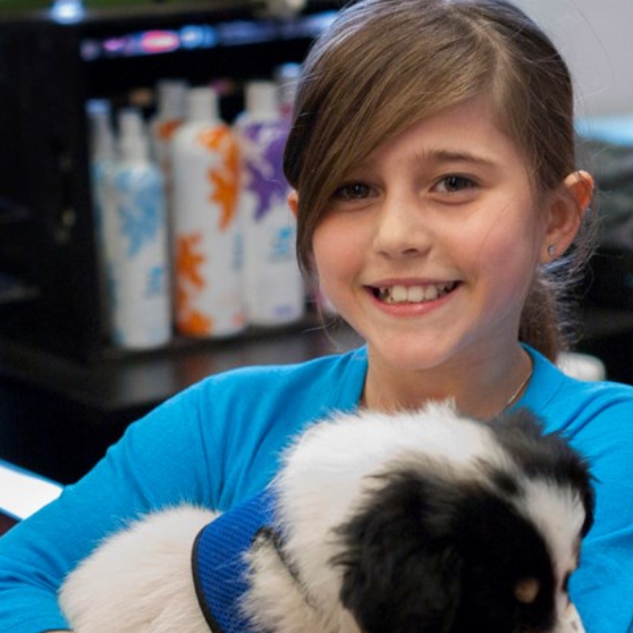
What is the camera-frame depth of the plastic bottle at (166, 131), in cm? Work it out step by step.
Edges: (178, 80), (163, 173)
True span parallel to the image plane ≈ 16.0 cm
Span in pixels = sqrt((178 - 163)^2 + (173 - 80)^2) = 94 px
Focal length ≈ 1390 px
Depth = focal length * true span / span in pixels = 1390 * 16.0 / 94 = 236.6 cm
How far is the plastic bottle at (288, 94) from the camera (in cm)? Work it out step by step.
Edges: (296, 63), (286, 119)
True span parallel to the image plane ≈ 10.3 cm
Span in pixels = sqrt((296 - 286)^2 + (119 - 63)^2) = 57 px
Depth = focal length * true span / span in pixels = 1390 * 10.3 / 57 = 251.2 cm
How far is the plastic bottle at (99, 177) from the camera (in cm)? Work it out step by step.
Edges: (96, 98), (107, 274)
True span parallel to the image plane ≈ 28.9 cm
Span in pixels = sqrt((107 - 96)^2 + (274 - 98)^2) = 176 px
Depth = focal length * true span / span in pixels = 1390 * 28.9 / 176 = 228.2 cm
